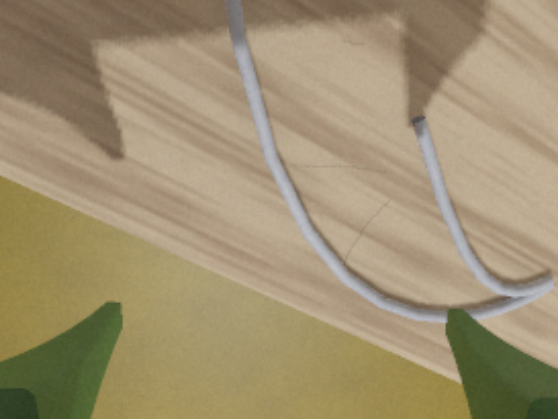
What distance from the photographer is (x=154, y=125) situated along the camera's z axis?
17.8 cm

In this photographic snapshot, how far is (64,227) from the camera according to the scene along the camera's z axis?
194 mm

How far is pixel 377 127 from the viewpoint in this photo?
0.612 feet

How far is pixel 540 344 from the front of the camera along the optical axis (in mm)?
242

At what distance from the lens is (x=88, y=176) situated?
18.4 centimetres

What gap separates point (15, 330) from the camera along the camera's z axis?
0.694 ft

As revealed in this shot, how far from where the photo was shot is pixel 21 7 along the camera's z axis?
157 mm

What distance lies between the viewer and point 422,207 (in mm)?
203

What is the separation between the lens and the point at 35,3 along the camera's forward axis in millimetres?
157
